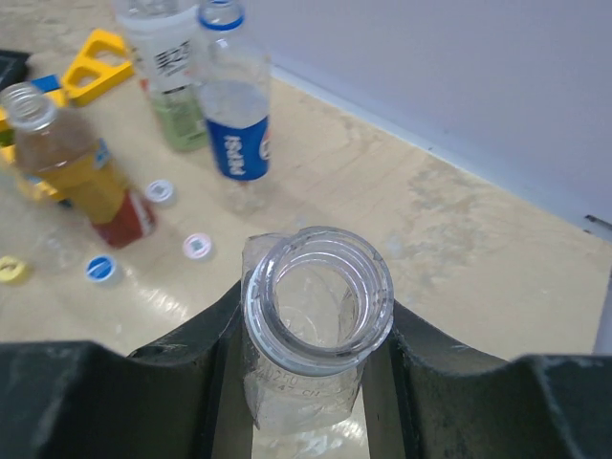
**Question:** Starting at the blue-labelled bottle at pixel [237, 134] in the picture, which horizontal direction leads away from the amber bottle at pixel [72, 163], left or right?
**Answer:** right

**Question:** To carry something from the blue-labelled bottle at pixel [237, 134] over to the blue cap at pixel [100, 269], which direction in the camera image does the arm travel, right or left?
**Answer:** left

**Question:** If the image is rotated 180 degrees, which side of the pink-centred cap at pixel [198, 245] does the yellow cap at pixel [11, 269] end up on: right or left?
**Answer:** right

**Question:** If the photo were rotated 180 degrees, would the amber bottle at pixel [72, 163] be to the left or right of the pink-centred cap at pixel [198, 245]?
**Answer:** right

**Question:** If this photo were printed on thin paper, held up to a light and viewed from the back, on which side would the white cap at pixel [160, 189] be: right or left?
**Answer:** right

